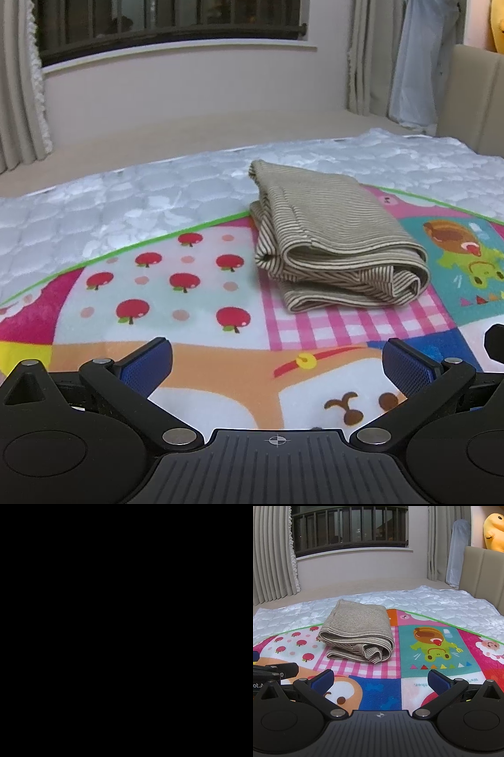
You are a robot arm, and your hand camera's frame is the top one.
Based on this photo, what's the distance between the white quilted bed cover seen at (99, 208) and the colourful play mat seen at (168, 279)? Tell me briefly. Roughly 24.6 cm.
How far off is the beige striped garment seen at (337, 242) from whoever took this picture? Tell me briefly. Close to 29.1 cm.
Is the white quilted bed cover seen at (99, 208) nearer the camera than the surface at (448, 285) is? No.
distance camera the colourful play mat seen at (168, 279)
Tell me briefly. Somewhere near 32.4 cm.
